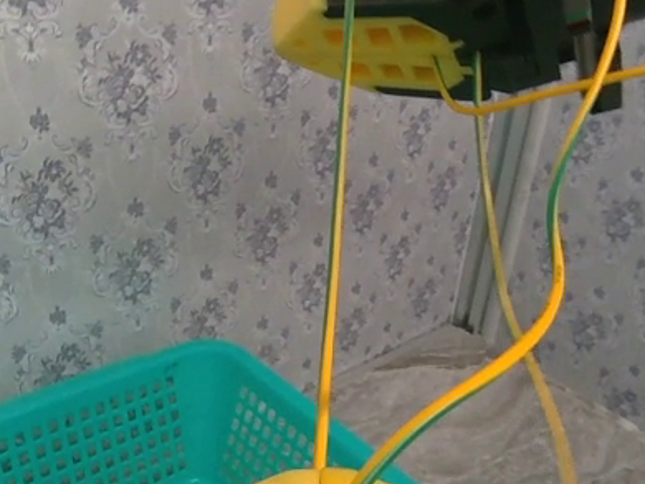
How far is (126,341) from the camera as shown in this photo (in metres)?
0.46

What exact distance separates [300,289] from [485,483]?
222 millimetres

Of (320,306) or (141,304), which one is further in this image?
(320,306)

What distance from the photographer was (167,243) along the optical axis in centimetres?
45.9

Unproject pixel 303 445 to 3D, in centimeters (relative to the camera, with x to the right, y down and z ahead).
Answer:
(-1.2, 13.1, 41.4)

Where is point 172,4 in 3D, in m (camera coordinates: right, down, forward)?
(-0.092, -0.145, 0.399)

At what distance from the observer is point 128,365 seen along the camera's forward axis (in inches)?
17.36

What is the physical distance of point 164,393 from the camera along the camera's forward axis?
17.89 inches

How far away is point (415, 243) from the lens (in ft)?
2.21

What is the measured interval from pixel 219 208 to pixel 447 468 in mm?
281

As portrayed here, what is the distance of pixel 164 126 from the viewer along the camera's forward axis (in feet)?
1.39

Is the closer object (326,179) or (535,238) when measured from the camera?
(326,179)

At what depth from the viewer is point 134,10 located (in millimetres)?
384

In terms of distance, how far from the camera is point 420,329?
745mm

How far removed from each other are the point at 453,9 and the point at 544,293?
614mm

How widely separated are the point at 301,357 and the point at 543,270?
0.30 metres

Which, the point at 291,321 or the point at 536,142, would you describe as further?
the point at 536,142
